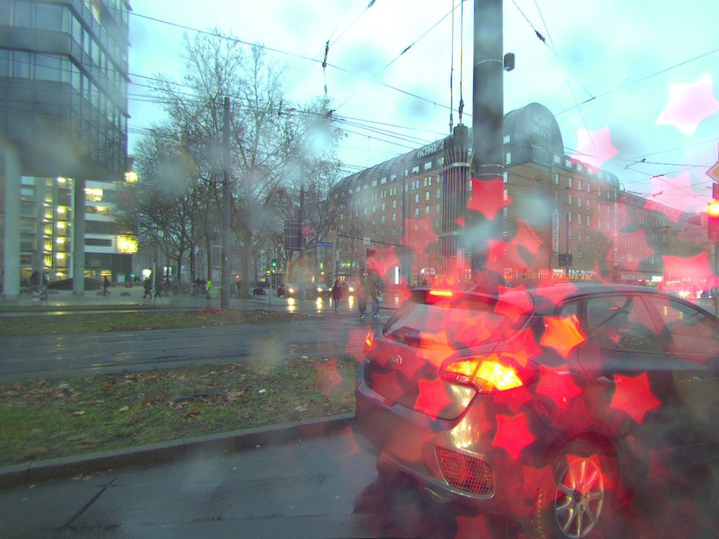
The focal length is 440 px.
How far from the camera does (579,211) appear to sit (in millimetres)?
75539

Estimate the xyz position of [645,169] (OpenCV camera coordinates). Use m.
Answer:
(6.92, -2.34, 10.47)

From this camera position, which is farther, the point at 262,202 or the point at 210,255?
the point at 262,202

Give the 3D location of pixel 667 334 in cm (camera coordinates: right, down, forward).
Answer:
(210, 43, 293)

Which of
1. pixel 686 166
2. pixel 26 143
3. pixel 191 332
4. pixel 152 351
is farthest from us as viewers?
pixel 26 143

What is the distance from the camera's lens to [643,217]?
10727 millimetres

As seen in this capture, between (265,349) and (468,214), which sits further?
(265,349)

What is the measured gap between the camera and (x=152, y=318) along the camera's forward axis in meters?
16.4

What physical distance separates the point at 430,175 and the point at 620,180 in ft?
23.7

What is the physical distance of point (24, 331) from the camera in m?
12.7

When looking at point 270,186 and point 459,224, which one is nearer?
point 459,224

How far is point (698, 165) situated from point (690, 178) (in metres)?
0.33

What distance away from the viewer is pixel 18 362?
27.1 feet

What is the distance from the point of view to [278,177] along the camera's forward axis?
128 feet

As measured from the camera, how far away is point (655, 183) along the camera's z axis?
411 inches

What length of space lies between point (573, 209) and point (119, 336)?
250 ft

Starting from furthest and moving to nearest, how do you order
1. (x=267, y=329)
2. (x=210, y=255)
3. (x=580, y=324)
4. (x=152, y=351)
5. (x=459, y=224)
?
1. (x=210, y=255)
2. (x=267, y=329)
3. (x=152, y=351)
4. (x=459, y=224)
5. (x=580, y=324)

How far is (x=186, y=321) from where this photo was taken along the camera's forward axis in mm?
15449

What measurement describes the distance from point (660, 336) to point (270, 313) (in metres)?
16.5

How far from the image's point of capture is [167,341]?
10.9 m

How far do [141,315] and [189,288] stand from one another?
25.2 metres

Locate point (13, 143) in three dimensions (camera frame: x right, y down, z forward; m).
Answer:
(-22.45, -7.88, 29.70)

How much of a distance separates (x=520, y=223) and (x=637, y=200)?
5930 centimetres
